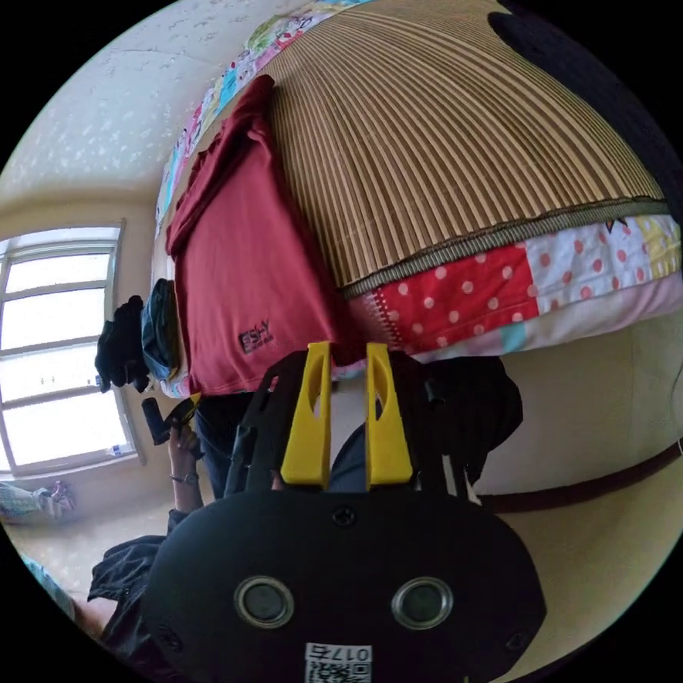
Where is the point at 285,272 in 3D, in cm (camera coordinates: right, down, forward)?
(-5.1, -6.3, 19.0)

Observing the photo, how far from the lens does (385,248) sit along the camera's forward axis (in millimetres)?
139

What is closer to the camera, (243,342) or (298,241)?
(298,241)

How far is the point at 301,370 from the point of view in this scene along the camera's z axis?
9.9 cm

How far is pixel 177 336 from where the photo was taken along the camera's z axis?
1.719 ft

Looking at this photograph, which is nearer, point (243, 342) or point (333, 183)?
point (333, 183)

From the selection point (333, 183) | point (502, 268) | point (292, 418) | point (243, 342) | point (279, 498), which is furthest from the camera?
point (243, 342)

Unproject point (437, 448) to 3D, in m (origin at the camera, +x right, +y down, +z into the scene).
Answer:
(0.033, 0.036, 0.064)

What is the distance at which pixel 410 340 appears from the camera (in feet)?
0.490

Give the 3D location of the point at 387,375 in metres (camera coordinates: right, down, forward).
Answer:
(0.020, 0.015, 0.093)

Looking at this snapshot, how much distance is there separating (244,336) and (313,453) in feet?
0.720

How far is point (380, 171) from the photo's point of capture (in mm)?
136

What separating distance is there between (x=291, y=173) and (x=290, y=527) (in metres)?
0.278

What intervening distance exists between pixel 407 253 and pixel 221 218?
0.992 ft

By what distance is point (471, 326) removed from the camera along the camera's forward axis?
128 millimetres

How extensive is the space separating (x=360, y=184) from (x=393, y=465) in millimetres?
183

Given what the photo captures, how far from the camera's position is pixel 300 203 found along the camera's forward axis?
18.6 cm

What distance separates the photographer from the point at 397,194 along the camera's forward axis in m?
0.132

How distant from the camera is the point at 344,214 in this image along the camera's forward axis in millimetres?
157

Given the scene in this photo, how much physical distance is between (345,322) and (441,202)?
10.9cm

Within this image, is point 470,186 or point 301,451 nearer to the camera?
point 301,451

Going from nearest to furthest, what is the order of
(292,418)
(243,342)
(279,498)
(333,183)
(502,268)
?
1. (279,498)
2. (292,418)
3. (502,268)
4. (333,183)
5. (243,342)

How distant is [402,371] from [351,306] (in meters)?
0.083
